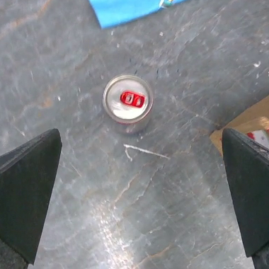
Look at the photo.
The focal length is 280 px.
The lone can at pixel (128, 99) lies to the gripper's left.
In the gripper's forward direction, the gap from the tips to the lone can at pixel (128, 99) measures 10 centimeters.
